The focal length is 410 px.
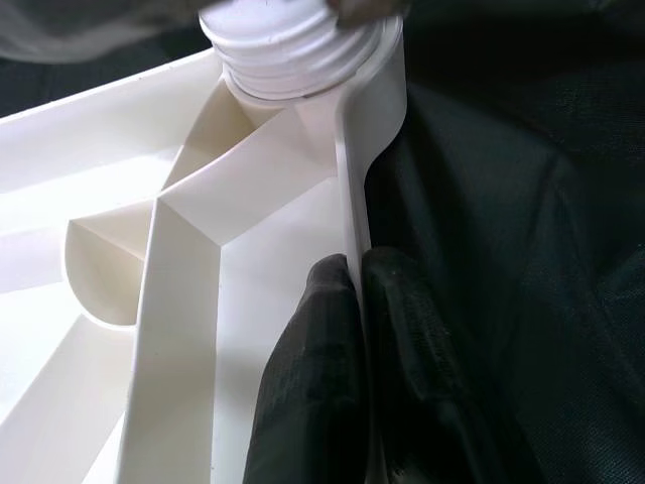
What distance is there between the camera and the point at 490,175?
0.124 metres

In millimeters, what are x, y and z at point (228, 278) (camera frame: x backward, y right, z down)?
(-148, -35, 14)

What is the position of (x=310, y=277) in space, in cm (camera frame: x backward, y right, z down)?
(-8.2, -0.3, 0.7)

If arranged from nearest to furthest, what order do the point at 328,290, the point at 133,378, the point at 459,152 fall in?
the point at 328,290 < the point at 133,378 < the point at 459,152

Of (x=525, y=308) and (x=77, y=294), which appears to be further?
(x=77, y=294)

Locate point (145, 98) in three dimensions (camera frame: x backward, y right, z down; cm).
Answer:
(-16.4, -7.2, -5.7)

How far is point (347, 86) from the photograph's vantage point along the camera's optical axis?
116 millimetres

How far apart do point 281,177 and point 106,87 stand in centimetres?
8.5

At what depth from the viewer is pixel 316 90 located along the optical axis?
11.8cm

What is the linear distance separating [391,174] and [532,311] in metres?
0.062

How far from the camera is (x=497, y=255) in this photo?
11.3 centimetres

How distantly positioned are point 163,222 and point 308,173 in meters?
0.052

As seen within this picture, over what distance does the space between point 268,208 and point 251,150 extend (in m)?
0.026

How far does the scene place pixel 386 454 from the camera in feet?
0.217

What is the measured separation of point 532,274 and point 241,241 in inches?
3.88

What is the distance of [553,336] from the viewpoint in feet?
0.329

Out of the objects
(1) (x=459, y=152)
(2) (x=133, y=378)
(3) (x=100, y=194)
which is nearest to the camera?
(2) (x=133, y=378)

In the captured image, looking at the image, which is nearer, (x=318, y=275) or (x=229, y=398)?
(x=318, y=275)

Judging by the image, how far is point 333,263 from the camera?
8.4 centimetres

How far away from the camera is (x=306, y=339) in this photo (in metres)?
0.064

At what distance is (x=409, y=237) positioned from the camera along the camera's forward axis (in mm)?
127

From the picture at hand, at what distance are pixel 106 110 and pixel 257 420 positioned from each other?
0.521 feet

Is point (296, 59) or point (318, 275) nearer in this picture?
point (318, 275)
